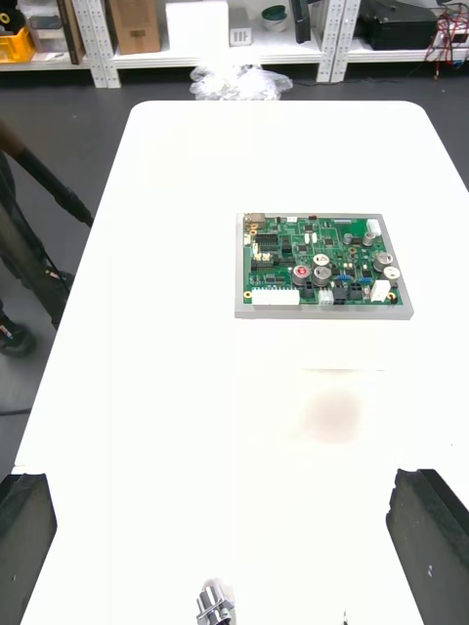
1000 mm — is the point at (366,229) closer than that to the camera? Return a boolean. True
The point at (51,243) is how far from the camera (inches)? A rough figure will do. Approx. 64 in.
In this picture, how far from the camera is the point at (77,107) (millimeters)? Approx. 2189 mm.
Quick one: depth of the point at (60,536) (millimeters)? Approx. 426 mm.
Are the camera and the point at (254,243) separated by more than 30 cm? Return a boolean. True
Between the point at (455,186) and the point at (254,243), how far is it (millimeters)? Approx. 551 mm.
